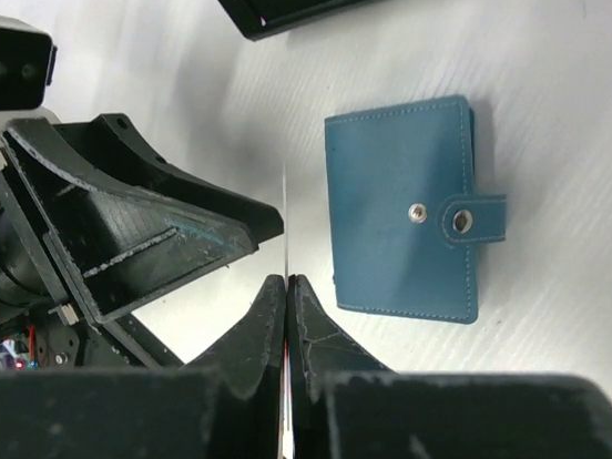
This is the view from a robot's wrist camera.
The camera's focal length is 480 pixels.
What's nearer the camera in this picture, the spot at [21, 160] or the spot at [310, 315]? spot at [310, 315]
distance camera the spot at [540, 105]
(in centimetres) 21.2
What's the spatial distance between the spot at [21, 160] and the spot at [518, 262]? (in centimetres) 23.1
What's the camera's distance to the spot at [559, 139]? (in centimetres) 21.0
